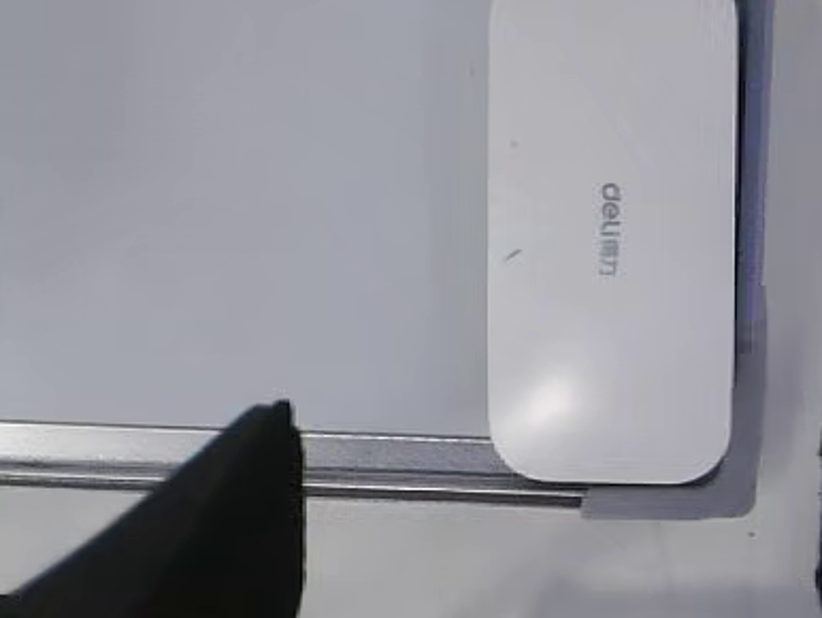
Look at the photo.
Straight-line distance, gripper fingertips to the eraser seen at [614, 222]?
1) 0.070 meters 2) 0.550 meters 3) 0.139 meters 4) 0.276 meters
3
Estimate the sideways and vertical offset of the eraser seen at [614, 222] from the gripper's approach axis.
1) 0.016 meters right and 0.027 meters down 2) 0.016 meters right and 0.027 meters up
1
